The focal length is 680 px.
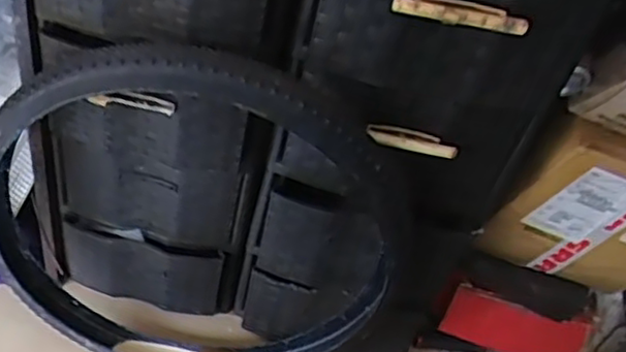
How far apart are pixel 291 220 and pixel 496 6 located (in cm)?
43.5

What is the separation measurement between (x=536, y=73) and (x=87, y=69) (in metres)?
0.53

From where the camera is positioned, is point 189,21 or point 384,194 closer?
point 189,21

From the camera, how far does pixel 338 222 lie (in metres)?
1.04

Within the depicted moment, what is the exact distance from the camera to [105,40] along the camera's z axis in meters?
0.87

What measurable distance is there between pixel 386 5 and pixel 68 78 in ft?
1.28

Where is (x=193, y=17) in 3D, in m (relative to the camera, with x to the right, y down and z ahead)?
(-0.148, -0.196, 0.832)

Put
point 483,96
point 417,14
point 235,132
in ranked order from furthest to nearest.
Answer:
point 235,132, point 483,96, point 417,14

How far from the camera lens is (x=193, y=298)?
1252 mm

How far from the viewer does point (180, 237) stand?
1.16m

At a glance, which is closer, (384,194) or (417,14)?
(417,14)

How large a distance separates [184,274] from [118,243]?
0.13 metres

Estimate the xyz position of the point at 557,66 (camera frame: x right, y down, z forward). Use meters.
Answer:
(0.275, -0.124, 0.853)

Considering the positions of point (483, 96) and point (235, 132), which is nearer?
point (483, 96)

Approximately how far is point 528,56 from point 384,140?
0.654ft

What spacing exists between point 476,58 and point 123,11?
1.397ft

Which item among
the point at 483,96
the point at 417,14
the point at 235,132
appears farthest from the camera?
the point at 235,132

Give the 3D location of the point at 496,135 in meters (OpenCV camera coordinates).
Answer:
(0.230, -0.050, 0.934)

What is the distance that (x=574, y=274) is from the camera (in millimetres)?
1222

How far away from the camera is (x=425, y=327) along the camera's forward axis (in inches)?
50.72

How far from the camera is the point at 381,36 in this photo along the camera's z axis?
820 mm

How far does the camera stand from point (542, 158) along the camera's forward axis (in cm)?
104.3

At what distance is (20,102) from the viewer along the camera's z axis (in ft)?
2.75
